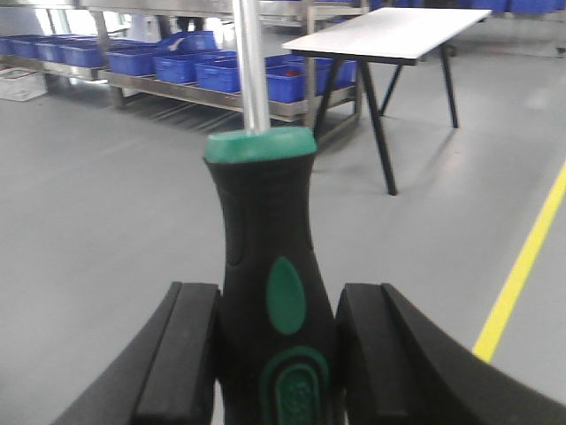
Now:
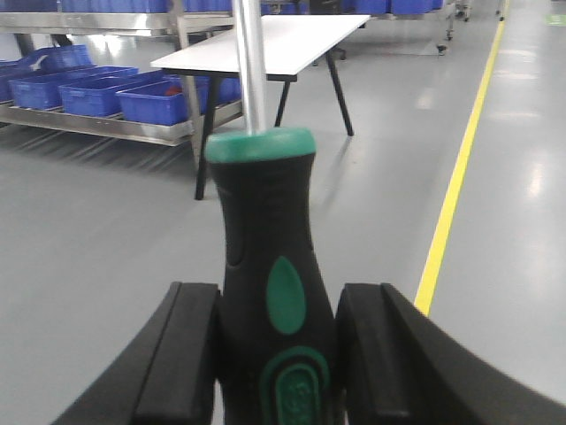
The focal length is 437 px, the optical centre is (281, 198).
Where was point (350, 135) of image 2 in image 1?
[456, 127]
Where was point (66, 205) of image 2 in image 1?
[193, 166]
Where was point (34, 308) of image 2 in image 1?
[170, 241]
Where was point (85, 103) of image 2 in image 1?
[217, 79]
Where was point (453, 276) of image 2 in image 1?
[550, 263]
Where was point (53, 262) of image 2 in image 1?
[184, 208]
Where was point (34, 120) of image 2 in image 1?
[170, 93]
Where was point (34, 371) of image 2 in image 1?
hidden
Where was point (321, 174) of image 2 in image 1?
[422, 161]
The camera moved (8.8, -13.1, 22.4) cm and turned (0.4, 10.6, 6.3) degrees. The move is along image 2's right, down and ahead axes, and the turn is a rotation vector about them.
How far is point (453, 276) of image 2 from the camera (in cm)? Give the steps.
Match in image 1: (550, 263)
Lens distortion: small
With the camera's turn undone = (550, 263) rotated by (-0.4, -10.6, -6.3) degrees = (454, 237)
Disparity in y = 237 - 276 = -39 px
Pixels from centre = 237 - 198 = 39 px
Depth = (focal length * move down - pixels from centre * move ahead) / disparity = (437 * (-13.1) - 39 * 22.4) / (-39) = (-5724.7 - 873.6) / (-39) = -6598.3 / (-39) = 169.2 cm
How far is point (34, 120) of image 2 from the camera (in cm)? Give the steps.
Match in image 1: (170, 93)
Lens distortion: small
With the camera's turn undone = (170, 93) rotated by (-0.4, -10.6, -6.3) degrees = (67, 107)
Disparity in x = 67 - 34 = 33 px
Pixels from centre = 67 - 281 = -214 px
Depth = (focal length * move right - pixels from centre * move ahead) / disparity = (437 * 8.8 - (-214) * 22.4) / 33 = (3845.6 - (-4793.6)) / 33 = 8639.2 / 33 = 261.8 cm
